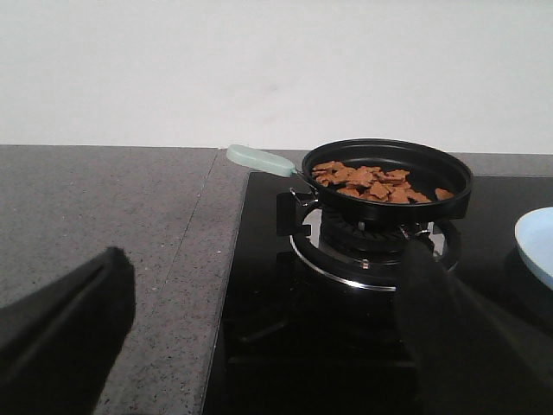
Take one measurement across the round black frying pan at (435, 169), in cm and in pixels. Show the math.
Real size ≈ 20.2 cm
Edge pixels: (248, 166), (470, 191)
Size in pixels = √((470 - 248)² + (191 - 166)²) = 223 px
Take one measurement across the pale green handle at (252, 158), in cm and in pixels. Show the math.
Real size ≈ 6.6 cm
Edge pixels: (227, 151), (296, 170)
Size in pixels = √((296 - 227)² + (170 - 151)²) = 72 px
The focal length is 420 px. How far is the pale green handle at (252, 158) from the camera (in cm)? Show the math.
Distance = focal length · real size / size in pixels = 420 · 6.6 / 72 = 38.5 cm
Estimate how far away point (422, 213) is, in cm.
36.7
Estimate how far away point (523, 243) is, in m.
0.443
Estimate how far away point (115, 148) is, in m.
0.713
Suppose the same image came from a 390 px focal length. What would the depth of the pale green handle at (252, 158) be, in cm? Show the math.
Distance = focal length · real size / size in pixels = 390 · 6.6 / 72 = 35.8 cm
